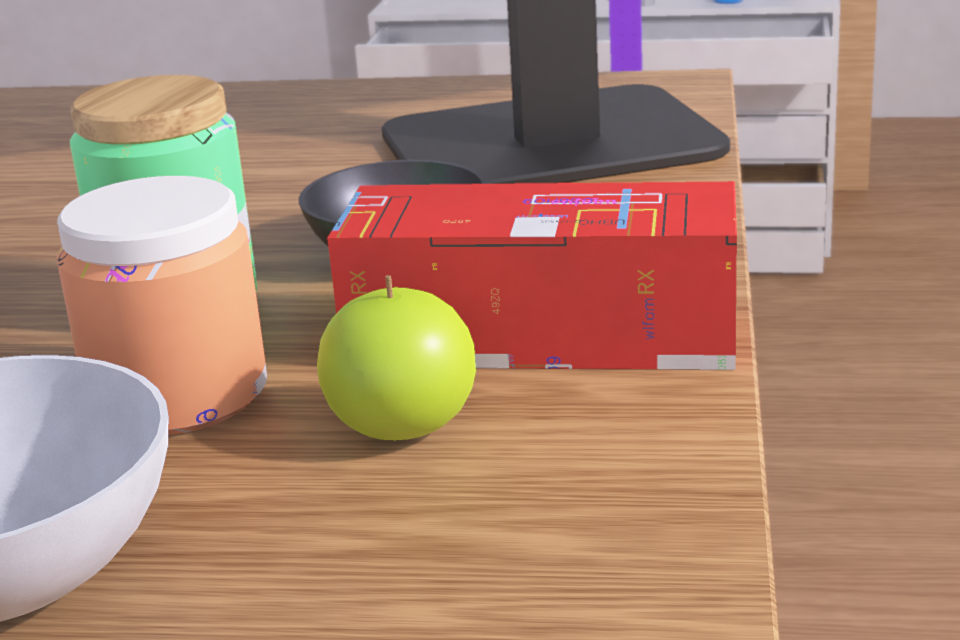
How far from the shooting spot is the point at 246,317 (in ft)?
2.314

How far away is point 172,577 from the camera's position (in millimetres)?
596

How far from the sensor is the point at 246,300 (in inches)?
27.70

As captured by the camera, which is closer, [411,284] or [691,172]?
[411,284]

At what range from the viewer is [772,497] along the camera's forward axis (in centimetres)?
202.4

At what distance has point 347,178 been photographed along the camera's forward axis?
0.916 meters

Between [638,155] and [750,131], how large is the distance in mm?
1731

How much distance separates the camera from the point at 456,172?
0.909 metres

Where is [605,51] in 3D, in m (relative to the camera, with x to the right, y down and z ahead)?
(0.210, -0.450, 2.498)

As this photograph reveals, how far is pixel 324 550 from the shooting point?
0.607 metres

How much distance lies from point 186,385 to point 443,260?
0.136 m

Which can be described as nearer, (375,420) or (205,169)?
(375,420)

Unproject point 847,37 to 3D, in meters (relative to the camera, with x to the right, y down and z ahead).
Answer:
(0.719, -0.552, 2.918)

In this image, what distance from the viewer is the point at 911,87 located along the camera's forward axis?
3434mm

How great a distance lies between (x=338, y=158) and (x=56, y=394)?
44.3 centimetres

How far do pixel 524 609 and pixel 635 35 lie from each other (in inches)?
64.20
